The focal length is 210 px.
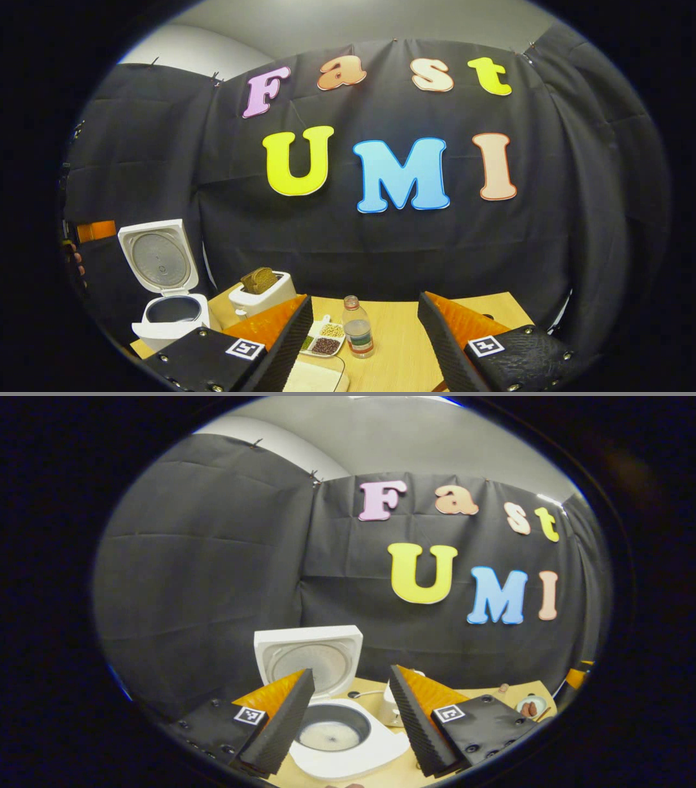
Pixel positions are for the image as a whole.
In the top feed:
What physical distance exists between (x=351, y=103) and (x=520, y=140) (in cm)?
72.0

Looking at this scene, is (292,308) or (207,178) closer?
(292,308)

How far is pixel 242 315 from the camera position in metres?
0.405

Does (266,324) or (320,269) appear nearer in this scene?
(266,324)

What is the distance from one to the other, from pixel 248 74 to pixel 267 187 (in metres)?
0.785

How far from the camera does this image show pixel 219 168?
88.9 centimetres

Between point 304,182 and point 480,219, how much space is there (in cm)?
68.0

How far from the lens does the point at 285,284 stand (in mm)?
552

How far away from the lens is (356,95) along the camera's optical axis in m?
0.775

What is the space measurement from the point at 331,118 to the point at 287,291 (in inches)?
29.08

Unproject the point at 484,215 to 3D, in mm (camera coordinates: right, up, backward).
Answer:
(486, -70, -624)

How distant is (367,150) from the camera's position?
29.54 inches

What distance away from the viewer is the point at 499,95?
617mm

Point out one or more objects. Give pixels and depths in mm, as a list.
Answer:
- table (395,359): 320 mm

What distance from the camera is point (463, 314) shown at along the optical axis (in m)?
0.090

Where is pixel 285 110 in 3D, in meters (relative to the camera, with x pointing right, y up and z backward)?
(-0.289, 0.446, -0.842)

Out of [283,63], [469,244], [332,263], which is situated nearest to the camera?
[469,244]

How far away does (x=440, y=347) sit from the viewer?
0.244 ft
